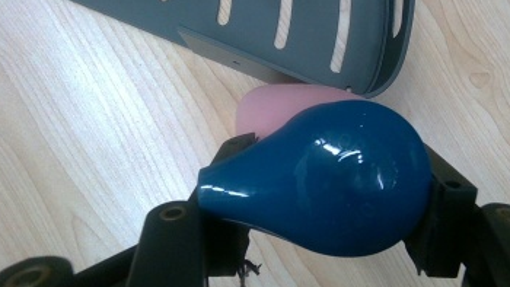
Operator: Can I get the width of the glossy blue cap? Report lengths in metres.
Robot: 0.045
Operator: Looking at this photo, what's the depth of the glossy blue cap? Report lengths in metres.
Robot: 0.074
